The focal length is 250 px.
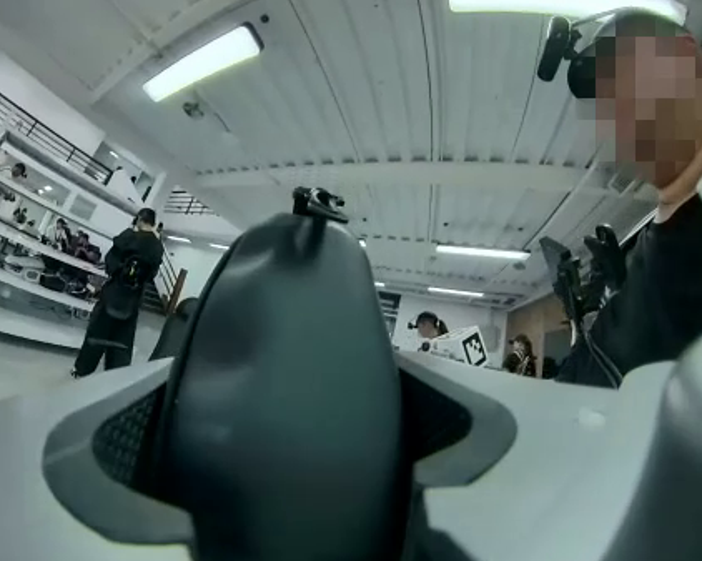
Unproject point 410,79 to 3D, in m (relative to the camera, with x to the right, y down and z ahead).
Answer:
(0.494, -1.365, 1.448)

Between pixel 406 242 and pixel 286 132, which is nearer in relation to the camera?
pixel 286 132

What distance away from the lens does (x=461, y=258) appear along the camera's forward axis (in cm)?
469.7

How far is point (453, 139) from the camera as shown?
6.450ft

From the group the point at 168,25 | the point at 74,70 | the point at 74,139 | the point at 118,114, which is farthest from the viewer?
the point at 74,139

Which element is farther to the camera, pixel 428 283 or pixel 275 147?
pixel 428 283

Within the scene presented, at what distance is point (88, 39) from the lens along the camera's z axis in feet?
2.476

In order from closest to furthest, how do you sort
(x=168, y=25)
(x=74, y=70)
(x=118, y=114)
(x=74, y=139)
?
1. (x=168, y=25)
2. (x=74, y=70)
3. (x=118, y=114)
4. (x=74, y=139)

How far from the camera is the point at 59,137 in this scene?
3.216 m

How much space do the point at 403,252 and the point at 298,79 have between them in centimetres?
381.3

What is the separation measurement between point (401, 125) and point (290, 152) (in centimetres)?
126.0

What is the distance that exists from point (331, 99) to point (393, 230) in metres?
2.574

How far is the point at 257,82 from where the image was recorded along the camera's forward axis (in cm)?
154.7

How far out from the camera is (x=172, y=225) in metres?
5.429

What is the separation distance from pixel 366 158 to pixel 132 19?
2503 mm

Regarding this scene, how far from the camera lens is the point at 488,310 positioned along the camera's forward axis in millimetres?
6488

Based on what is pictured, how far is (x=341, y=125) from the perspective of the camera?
1.997 metres

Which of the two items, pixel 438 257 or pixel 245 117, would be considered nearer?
pixel 245 117

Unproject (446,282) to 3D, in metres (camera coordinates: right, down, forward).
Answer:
(2.205, 0.075, 5.926)

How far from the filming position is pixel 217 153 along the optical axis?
2613 millimetres

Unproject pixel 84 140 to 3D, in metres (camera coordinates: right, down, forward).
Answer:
(-8.010, -4.043, 4.092)

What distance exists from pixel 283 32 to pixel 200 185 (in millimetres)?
2878

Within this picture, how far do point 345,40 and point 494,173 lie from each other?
1762 mm
